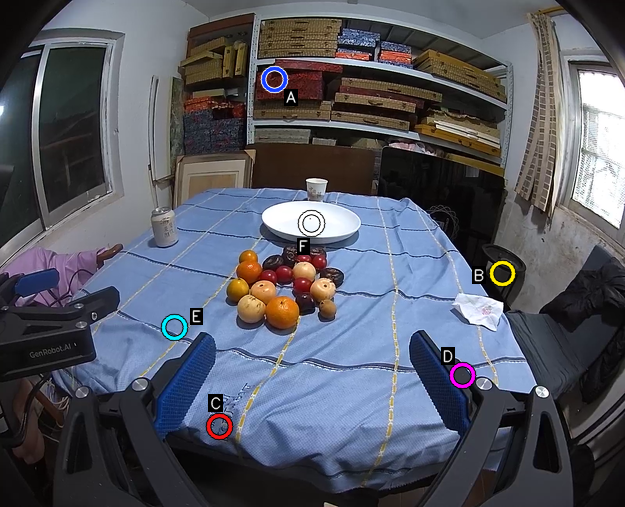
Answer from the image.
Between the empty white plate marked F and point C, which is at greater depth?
The empty white plate marked F.
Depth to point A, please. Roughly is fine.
About 1168 mm.
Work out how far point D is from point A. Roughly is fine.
About 1669 mm.
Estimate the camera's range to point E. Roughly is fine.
About 307 mm.
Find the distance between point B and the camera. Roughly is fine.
About 1424 mm.
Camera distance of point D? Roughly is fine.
About 71 mm.
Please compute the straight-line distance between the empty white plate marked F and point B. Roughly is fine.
About 1648 mm.
